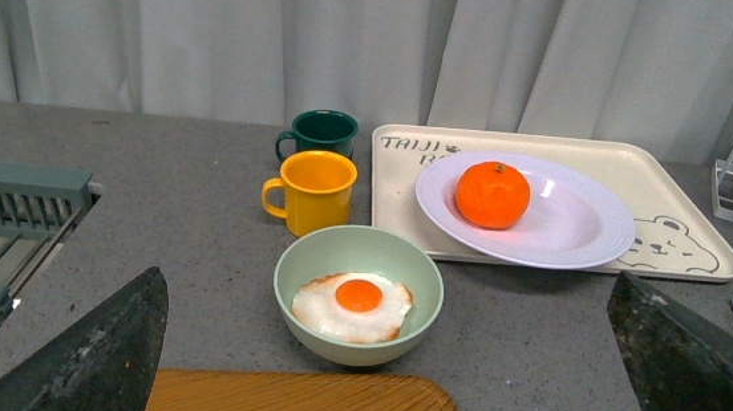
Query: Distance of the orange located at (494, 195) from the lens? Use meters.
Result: Somewhere near 0.539 meters.
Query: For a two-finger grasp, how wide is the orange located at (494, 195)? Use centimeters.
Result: The orange located at (494, 195): about 7.6 centimeters.
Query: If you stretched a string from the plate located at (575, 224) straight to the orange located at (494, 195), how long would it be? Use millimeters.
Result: That's roughly 124 millimeters.
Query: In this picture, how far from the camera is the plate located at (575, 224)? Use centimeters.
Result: Estimated at 59.1 centimeters.
